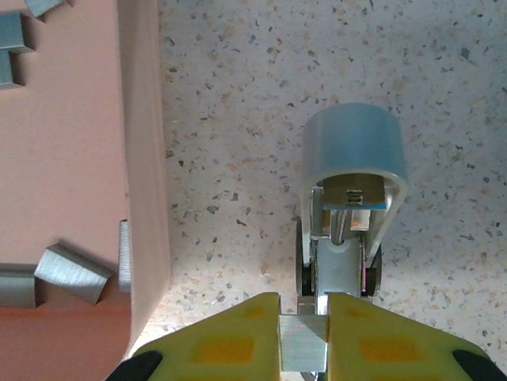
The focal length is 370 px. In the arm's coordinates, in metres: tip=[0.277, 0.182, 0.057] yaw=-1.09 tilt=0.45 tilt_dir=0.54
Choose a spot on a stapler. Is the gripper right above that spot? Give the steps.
Stapler: at (352, 151)
Where the gripper would land: (305, 314)
Error right in the picture ≈ 0.009 m
Error up in the picture ≈ 0.039 m
Picture right, in the arm's axes = (cos(yaw), sin(yaw)) = (cos(-1.09), sin(-1.09)) = (0.462, -0.887)
Picture up, in the arm's axes = (-sin(yaw), cos(yaw)) = (0.887, 0.462)
Move = error right × picture right + error up × picture up = 0.009 × (0.462, -0.887) + 0.039 × (0.887, 0.462) = (0.039, 0.010) m
New position = tip + move = (0.277, 0.182) + (0.039, 0.010) = (0.316, 0.192) m
Distance to move = √(0.039² + 0.010²) = 0.040 m
Lined up (within 0.02 m)? 0.040 ≥ 0.02, so no
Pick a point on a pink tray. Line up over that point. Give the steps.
Pink tray: at (140, 137)
Where the gripper would land: (305, 314)
Error right in the picture ≈ -0.049 m
Error up in the picture ≈ 0.047 m
Picture right, in the arm's axes = (cos(yaw), sin(yaw)) = (cos(-1.09), sin(-1.09)) = (0.462, -0.887)
Picture up, in the arm's axes = (-sin(yaw), cos(yaw)) = (0.887, 0.462)
Move = error right × picture right + error up × picture up = -0.049 × (0.462, -0.887) + 0.047 × (0.887, 0.462) = (0.019, 0.065) m
New position = tip + move = (0.277, 0.182) + (0.019, 0.065) = (0.296, 0.247) m
Distance to move = √(0.019² + 0.065²) = 0.068 m
Lined up before the move (within 0.02 m)? 0.068 ≥ 0.02, so no
